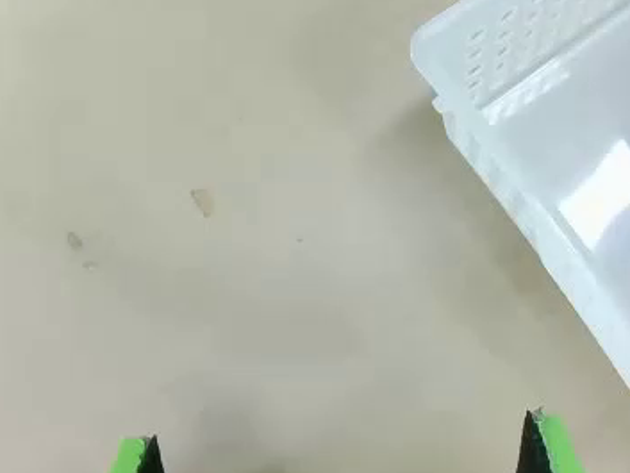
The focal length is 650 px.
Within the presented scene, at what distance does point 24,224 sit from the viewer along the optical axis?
273mm

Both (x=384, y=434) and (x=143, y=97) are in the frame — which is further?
(x=143, y=97)

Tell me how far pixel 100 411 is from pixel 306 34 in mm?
181

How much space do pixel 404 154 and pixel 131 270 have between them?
0.12 m

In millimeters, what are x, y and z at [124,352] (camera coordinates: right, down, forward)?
(-79, 48, 257)

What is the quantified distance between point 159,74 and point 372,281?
0.13m

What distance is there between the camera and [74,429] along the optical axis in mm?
256

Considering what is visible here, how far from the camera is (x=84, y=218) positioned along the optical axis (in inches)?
10.58

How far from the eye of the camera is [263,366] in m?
0.25

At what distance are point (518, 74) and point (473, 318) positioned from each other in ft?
0.32

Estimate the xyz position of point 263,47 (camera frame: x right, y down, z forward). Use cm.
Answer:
(-2.2, -8.1, 26.8)

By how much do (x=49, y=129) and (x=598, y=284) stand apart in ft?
0.78

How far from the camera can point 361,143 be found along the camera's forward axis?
255mm

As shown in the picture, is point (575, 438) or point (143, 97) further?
point (143, 97)

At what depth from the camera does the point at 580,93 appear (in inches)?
9.55

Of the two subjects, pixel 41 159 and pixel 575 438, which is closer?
pixel 575 438

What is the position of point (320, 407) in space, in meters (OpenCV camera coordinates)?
(0.002, 0.066, 0.242)

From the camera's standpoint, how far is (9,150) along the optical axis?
0.28 meters

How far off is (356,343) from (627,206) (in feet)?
0.39

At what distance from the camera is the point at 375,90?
257 mm

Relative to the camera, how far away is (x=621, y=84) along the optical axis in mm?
241
